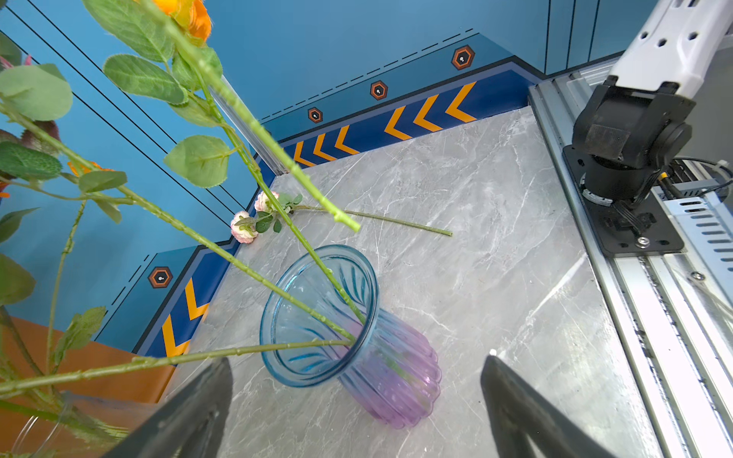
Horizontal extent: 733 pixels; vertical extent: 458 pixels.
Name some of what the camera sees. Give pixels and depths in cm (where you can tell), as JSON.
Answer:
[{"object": "vase", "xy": [396, 377]}, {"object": "small pink flower", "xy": [254, 221], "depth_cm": 67.5}]

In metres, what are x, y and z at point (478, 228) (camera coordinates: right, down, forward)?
(0.198, 0.006, 0.421)

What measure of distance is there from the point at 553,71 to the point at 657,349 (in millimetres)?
517

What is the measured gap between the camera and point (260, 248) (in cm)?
64.8

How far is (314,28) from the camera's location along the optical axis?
0.575m

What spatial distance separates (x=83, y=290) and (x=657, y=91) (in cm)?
82.3

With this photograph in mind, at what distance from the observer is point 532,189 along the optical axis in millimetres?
420

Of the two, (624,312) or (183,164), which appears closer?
(183,164)

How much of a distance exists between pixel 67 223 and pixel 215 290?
0.303m

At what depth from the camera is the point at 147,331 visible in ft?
1.717

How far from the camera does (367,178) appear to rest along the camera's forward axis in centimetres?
62.8

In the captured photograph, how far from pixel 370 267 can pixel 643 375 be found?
30.0cm

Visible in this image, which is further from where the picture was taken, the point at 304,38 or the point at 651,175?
the point at 304,38

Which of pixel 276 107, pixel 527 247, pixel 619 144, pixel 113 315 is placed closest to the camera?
pixel 619 144

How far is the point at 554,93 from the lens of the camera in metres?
0.525

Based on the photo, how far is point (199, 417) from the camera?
74 millimetres

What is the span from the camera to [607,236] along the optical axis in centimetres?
32.9

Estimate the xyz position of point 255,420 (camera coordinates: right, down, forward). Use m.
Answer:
(-0.154, 0.280, 0.391)
